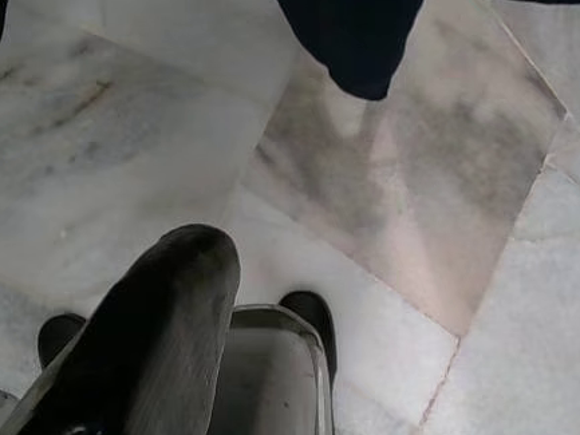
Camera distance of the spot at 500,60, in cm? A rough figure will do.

It's 60 centimetres away.

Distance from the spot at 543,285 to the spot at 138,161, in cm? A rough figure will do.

About 49 centimetres.

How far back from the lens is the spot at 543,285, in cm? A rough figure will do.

The depth is 58 centimetres.

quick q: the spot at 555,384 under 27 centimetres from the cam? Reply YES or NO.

NO

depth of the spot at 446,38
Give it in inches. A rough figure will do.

The depth is 24 inches.

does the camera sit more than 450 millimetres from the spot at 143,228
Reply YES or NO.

YES

